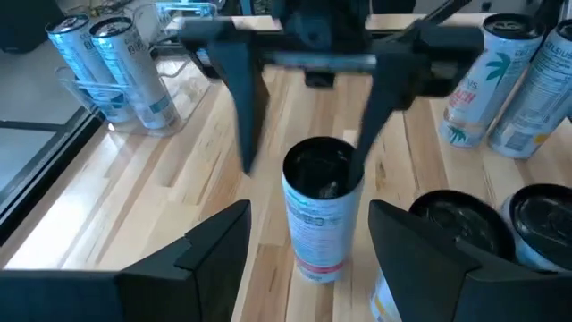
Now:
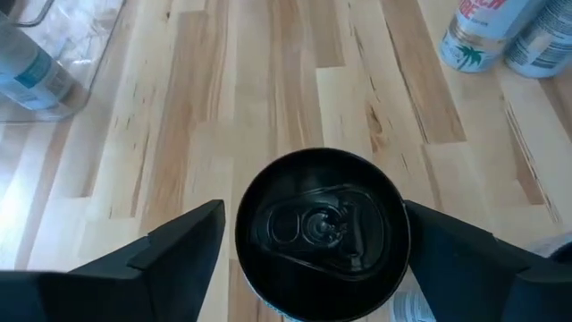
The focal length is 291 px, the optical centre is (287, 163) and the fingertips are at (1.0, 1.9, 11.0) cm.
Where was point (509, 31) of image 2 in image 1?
[482, 118]
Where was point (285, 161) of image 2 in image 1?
[307, 143]
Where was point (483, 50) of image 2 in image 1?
[466, 130]
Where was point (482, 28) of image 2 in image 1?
[462, 114]
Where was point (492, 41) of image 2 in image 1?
[471, 125]
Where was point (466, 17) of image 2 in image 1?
[452, 107]
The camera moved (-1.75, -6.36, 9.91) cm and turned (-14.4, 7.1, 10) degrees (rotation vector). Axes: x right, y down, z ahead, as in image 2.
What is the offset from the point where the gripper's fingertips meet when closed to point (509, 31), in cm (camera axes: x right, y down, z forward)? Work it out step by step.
In image 1: (482, 118)
Lens distortion: small
With the camera's turn undone = (482, 118) rotated by (14.4, -7.1, -10) degrees = (431, 13)
Disparity in x = 431 - 509 = -78 px
Pixels from centre = 431 - 287 = 144 px
Depth = (focal length * move right - pixels from centre * move ahead) / disparity = (291 * (-1.75) - 144 * 9.91) / (-78) = (-509.25 - 1427.04) / (-78) = -1936.29 / (-78) = 24.8 cm
Right of the camera ≈ 19.2 cm
Down from the camera ≈ -11.4 cm
From the fingertips = (right, down, depth) - fingertips = (19.2, -11.4, 24.8) - (1.0, 1.9, 11.0) = (18.2, -13.3, 13.8) cm
Would the fingertips close on that exact spot? no
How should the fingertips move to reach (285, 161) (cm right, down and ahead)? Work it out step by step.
In image 1: (307, 143)
Lens distortion: small
With the camera's turn undone = (307, 143) rotated by (14.4, -7.1, -10) degrees = (260, 67)
Disparity in y = 67 - 161 = -94 px
Pixels from centre = 67 - 163 = -96 px
Depth = (focal length * move down - pixels from centre * move ahead) / disparity = (291 * (-6.36) - (-96) * 9.91) / (-94) = (-1850.76 - (-951.36)) / (-94) = -899.4 / (-94) = 9.6 cm
Right of the camera = (x - centre x) * depth / focal length = (285 - 287) * 9.6 / 291 = -0.1 cm
Down from the camera = (y - centre y) * depth / focal length = (161 - 163) * 9.6 / 291 = -0.1 cm
From the fingertips = (right, down, depth) - fingertips = (-0.1, -0.1, 9.6) - (1.0, 1.9, 11.0) = (-1.1, -2.0, -1.4) cm
Would the fingertips close on that exact spot? no
